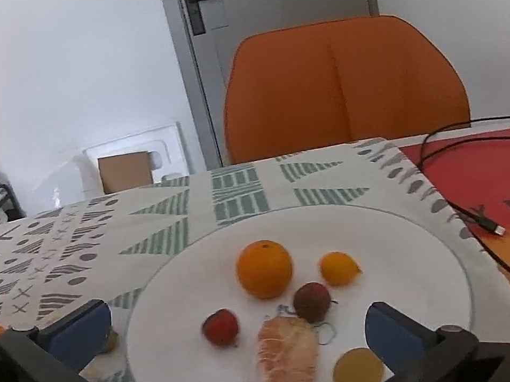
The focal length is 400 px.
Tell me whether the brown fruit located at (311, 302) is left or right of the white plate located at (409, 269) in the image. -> left
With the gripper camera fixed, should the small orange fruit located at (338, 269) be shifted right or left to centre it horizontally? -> left
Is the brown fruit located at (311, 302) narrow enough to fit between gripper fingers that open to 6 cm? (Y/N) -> Y
